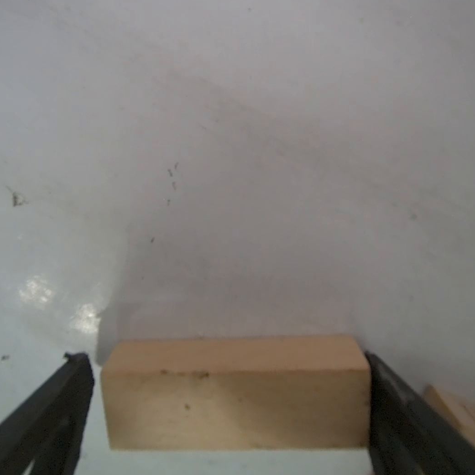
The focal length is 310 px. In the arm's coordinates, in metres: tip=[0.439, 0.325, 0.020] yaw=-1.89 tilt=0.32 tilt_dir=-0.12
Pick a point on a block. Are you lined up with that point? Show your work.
Block: pixel (206, 394)
Going straight down, the gripper lands at: (219, 371)
Gap right in the picture ~ -0.003 m
Gap up in the picture ~ 0.002 m
Picture right, in the arm's axes = (cos(yaw), sin(yaw)) = (cos(-1.89), sin(-1.89)) = (-0.314, -0.949)
Picture up, in the arm's axes = (-sin(yaw), cos(yaw)) = (0.949, -0.314)
Move = gap right * picture right + gap up * picture up = -0.003 * (-0.314, -0.949) + 0.002 * (0.949, -0.314) = (0.003, 0.002) m
Goal = tip + move = (0.439, 0.325) + (0.003, 0.002) = (0.442, 0.327) m
Distance to move = sqrt(0.003**2 + 0.002**2) = 0.004 m
Lined up (within 0.02 m)? 0.004 < 0.02, so yes
